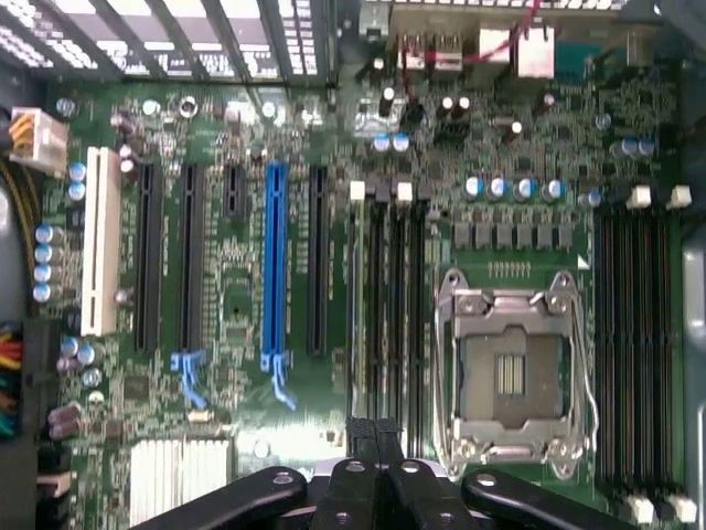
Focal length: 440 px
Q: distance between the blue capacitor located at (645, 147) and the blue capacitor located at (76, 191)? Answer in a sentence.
A straight line from the blue capacitor located at (645, 147) to the blue capacitor located at (76, 191) would be 279 mm long.
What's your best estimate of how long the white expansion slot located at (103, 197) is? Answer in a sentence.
The maximum extent of the white expansion slot located at (103, 197) is roughly 86 mm.
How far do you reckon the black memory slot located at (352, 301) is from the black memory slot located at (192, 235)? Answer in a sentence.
Measured point to point, the black memory slot located at (352, 301) and the black memory slot located at (192, 235) are 84 mm apart.
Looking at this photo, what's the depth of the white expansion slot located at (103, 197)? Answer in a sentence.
The white expansion slot located at (103, 197) is at a depth of 198 mm.
